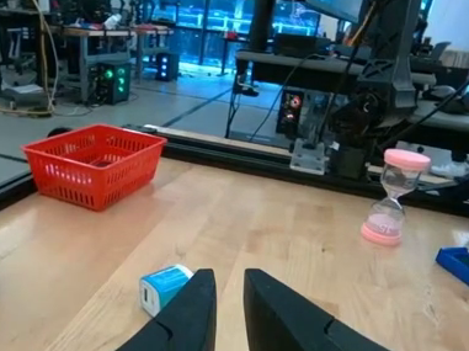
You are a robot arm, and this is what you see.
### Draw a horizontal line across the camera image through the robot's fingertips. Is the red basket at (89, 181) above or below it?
above

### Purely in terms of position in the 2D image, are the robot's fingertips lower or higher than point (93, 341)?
higher

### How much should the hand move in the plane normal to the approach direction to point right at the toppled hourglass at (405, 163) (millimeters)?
209 to the right and 35 down

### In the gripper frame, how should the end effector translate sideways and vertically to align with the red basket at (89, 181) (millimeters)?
117 to the left and 58 down

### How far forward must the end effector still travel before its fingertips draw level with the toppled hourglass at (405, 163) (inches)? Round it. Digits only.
12

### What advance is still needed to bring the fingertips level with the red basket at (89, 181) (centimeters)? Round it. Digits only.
31

